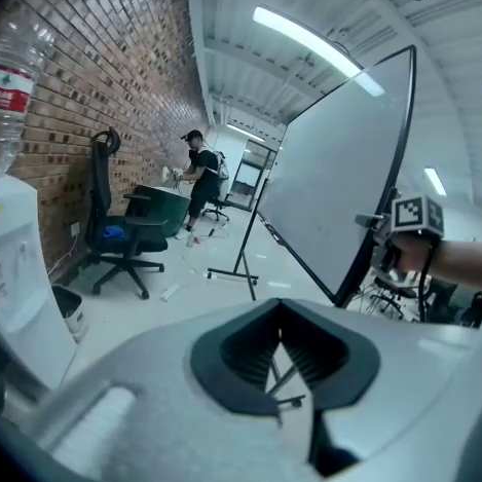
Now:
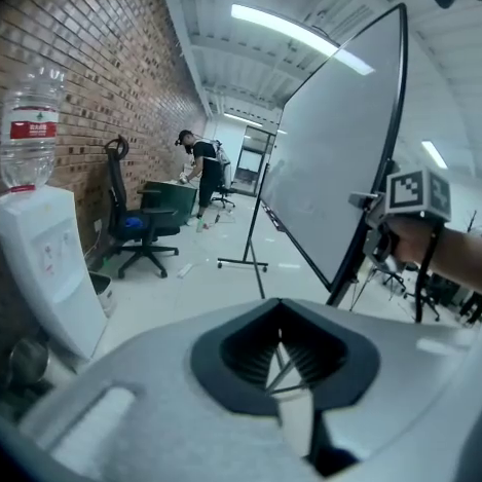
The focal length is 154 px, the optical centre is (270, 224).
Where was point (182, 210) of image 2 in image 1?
[172, 220]
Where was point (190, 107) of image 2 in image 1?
[194, 112]
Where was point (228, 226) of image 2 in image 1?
[220, 241]
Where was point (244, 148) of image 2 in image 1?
[243, 161]
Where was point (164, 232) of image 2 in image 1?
[149, 248]
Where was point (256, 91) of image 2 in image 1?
[262, 105]
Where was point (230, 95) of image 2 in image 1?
[236, 106]
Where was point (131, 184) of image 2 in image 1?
[118, 186]
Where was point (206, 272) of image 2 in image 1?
[194, 293]
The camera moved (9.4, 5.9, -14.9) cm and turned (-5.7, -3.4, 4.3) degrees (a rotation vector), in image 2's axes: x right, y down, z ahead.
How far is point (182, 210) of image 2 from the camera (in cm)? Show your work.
Same point in image 1: (172, 220)
Lens distortion: too large to triangulate
Depth by eye ≈ 189.5 cm
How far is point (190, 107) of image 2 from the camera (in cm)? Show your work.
Same point in image 1: (194, 112)
Lens distortion: too large to triangulate
Depth by eye ≈ 228.4 cm
